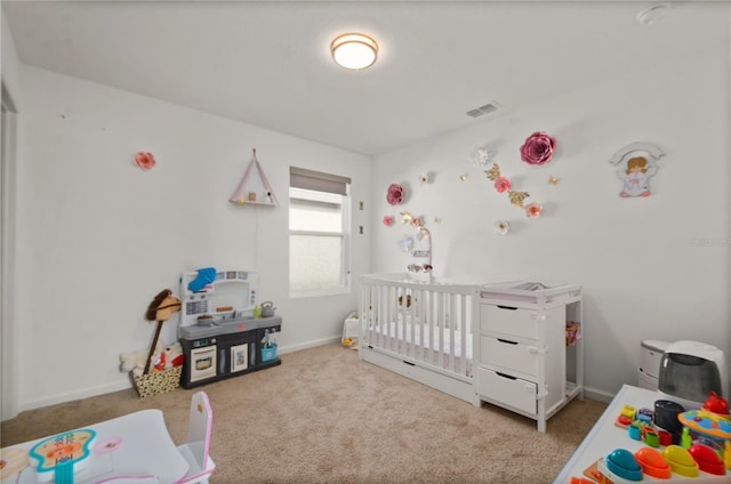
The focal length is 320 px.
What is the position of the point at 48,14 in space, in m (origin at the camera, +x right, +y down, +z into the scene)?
(-1.70, -1.22, 1.74)

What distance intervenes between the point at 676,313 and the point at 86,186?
4155 mm

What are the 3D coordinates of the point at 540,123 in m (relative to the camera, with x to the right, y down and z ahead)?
(1.45, -0.97, 2.67)

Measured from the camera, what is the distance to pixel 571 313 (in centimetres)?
244

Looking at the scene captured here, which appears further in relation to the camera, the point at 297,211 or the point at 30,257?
the point at 297,211

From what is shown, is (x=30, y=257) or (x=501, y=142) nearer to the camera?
(x=30, y=257)

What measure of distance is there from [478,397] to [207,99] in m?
3.10

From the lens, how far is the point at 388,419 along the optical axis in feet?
6.72

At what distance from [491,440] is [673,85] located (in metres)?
2.50

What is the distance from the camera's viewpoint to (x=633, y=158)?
2.22 meters

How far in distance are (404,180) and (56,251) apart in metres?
3.15

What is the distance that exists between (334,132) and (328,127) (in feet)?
0.54

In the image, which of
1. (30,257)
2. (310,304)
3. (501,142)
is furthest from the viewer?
(310,304)

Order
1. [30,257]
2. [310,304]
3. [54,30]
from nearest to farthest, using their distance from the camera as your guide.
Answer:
1. [54,30]
2. [30,257]
3. [310,304]

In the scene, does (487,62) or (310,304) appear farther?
(310,304)

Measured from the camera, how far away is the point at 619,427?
4.39 ft

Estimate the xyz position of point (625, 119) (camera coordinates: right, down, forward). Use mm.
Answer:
(1818, -859, 2266)

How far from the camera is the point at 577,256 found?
2465mm

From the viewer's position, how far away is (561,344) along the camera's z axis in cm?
215

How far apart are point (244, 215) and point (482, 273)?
92.6 inches

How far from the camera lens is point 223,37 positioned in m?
1.91

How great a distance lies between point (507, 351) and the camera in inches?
82.0

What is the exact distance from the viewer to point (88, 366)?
2.38 m
